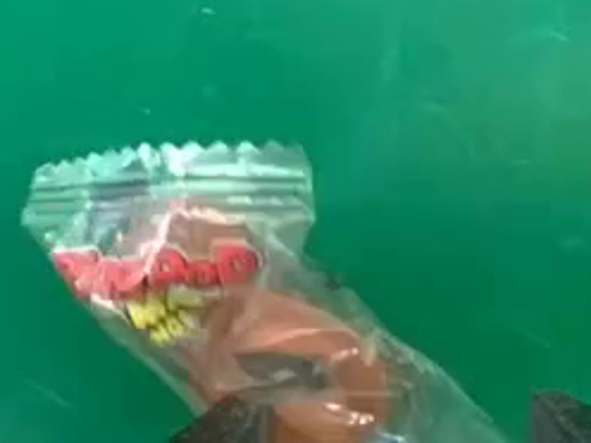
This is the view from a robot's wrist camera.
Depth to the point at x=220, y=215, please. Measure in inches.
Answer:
3.7 in
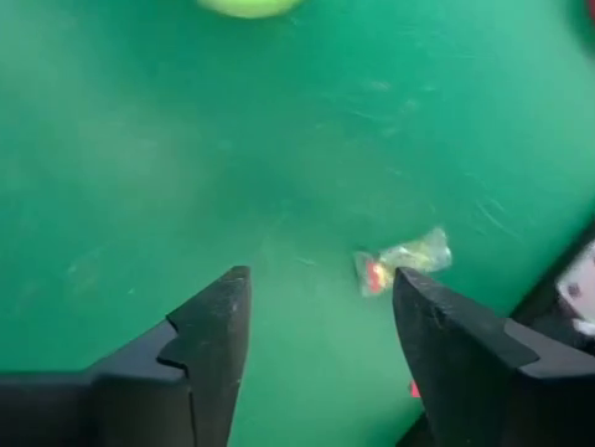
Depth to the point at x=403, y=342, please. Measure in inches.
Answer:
3.9 in
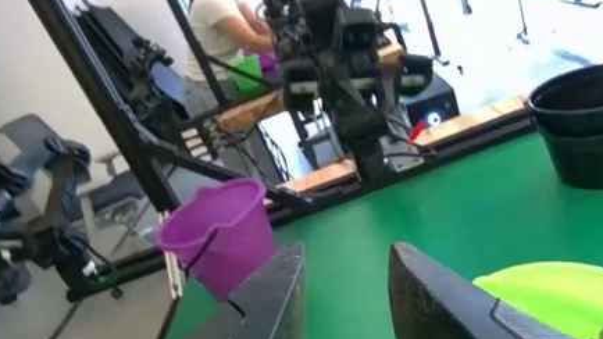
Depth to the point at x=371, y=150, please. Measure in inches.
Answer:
31.3 in
